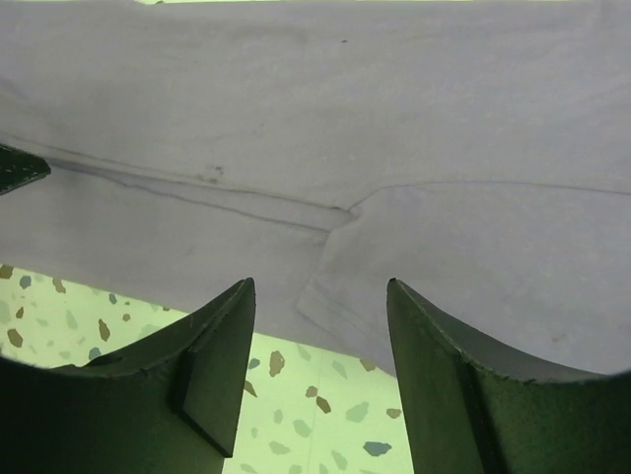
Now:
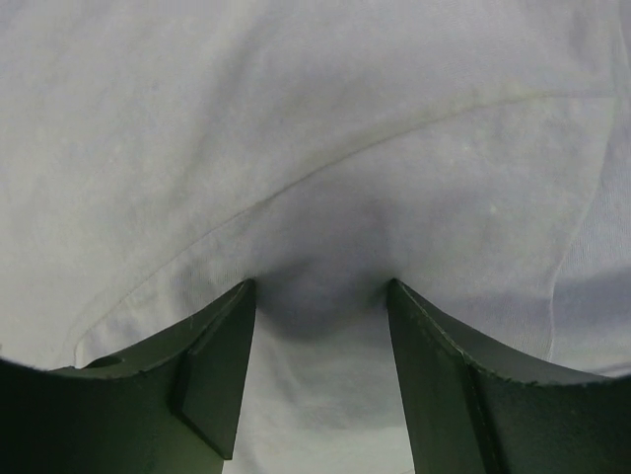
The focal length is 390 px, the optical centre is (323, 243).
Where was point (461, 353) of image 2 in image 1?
on the gripper
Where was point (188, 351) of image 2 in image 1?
on the gripper
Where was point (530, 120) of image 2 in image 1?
out of view
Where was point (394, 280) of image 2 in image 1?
on the gripper
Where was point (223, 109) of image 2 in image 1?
out of view
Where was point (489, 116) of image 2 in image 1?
out of view
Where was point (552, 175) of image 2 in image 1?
out of view
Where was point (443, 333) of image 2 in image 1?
on the gripper
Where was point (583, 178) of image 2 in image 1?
out of view
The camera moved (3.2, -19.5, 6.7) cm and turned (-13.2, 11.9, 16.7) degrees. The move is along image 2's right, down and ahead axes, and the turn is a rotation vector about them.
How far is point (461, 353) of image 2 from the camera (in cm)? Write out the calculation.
Same point in image 1: it moves with the camera, so can't triangulate
Estimated depth ≈ 8.0 cm
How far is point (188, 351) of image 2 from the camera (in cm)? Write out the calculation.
Same point in image 1: it moves with the camera, so can't triangulate
Estimated depth ≈ 8.2 cm
